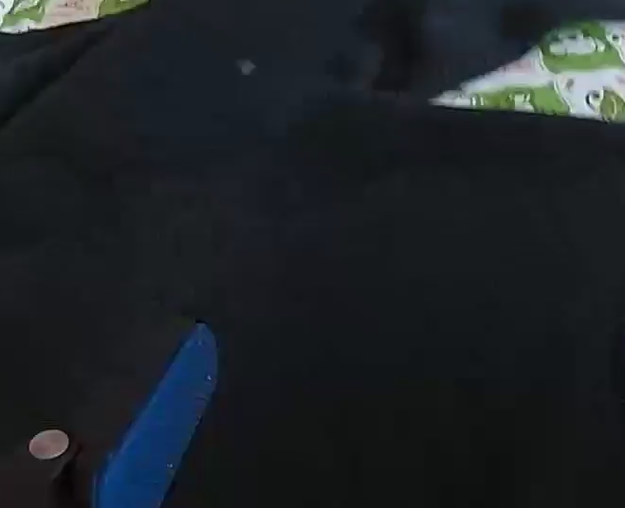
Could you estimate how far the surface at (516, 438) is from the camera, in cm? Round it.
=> 15 cm or so.
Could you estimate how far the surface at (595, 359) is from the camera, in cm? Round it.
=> 15 cm or so.
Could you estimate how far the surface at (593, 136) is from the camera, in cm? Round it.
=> 19 cm or so.
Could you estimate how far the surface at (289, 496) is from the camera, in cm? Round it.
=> 15 cm or so.
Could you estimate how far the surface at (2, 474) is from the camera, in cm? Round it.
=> 7 cm or so.
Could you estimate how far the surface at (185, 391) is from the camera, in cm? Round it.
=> 11 cm or so.
